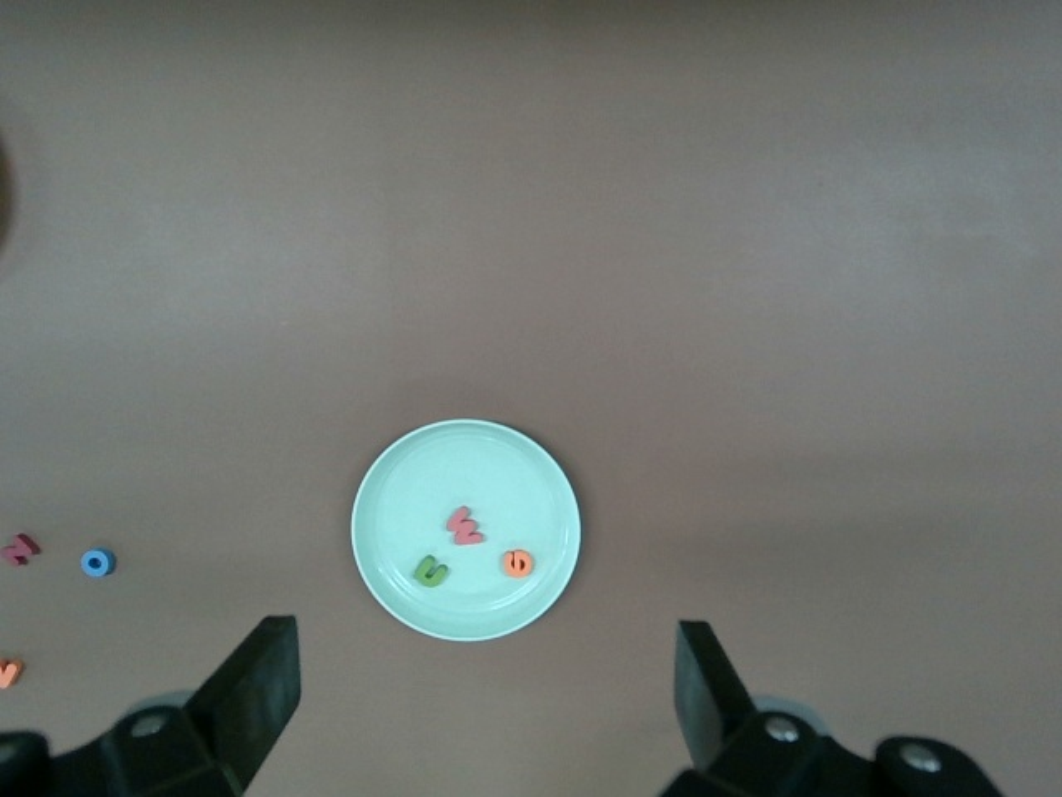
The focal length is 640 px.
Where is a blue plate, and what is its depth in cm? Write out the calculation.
Location: (448, 465)
Edge pixels: (352, 530), (579, 530)
Size in the image = 579 - 352 = 227 px
Actual size ≈ 19.8 cm
Depth = focal length × actual size / size in the image = 640 × 19.8 / 227 = 55.8 cm
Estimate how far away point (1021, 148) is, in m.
0.543
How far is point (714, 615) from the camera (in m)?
0.589
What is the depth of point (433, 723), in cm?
60.2
